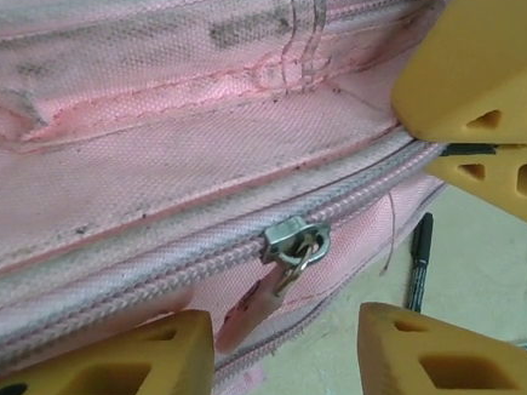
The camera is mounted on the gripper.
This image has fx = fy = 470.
[request] If the gripper pushed the black pen at (416, 296) sideways away from itself, which way would the black pen at (416, 296) slide, right or left, from the camera's view?
[reply] right
[request] Splitting the image down the middle, would the left piece hold less or more of the bag at (143, 113) than the right piece?
[reply] more
[request] Turn this picture through a half turn: is the black pen at (416, 296) then on the right or left of it?
[reply] left
